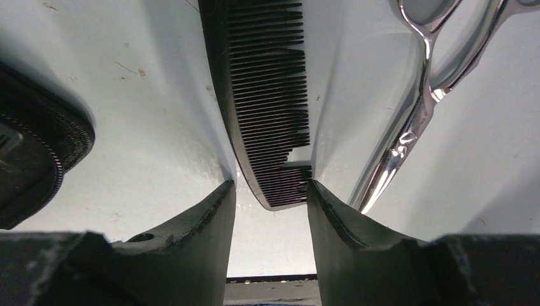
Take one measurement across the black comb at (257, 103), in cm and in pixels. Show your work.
Actual span: about 3.6 cm
Edges: (219, 106), (307, 100)
Apparent span = sqrt((307 - 219)^2 + (106 - 100)^2) = 88 px
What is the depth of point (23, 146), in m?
0.110
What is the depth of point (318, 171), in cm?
14.6
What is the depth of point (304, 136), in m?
0.126
